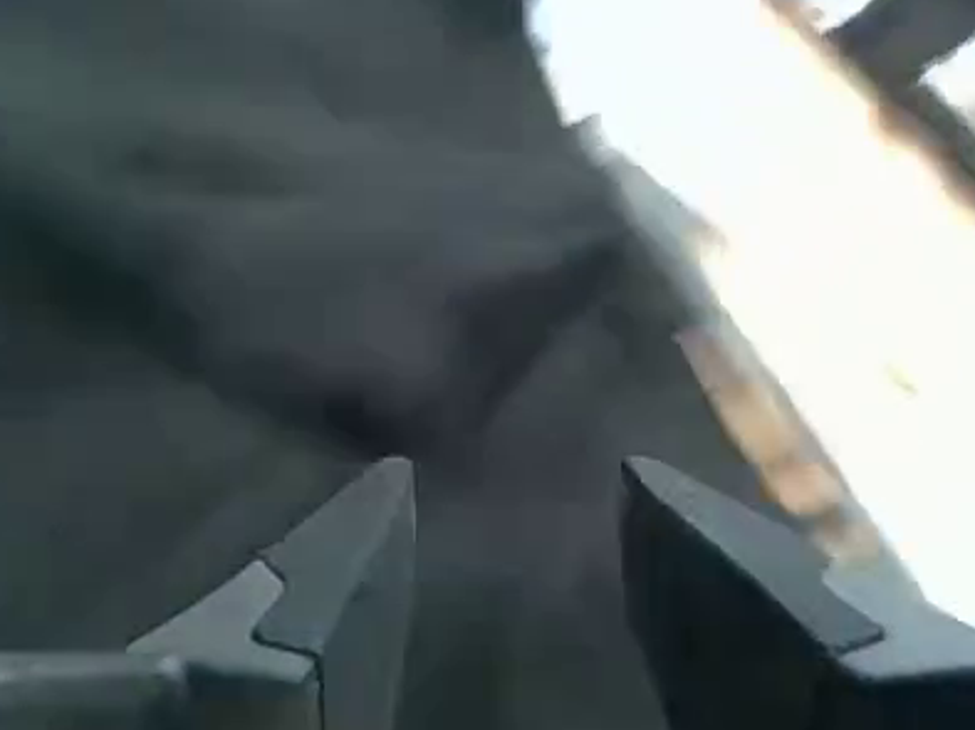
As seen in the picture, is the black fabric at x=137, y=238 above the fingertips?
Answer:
yes
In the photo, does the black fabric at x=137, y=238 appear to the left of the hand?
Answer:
yes
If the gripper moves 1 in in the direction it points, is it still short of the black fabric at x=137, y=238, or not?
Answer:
yes
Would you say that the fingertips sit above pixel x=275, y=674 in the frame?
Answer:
yes
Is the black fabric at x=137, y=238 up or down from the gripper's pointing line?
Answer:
up
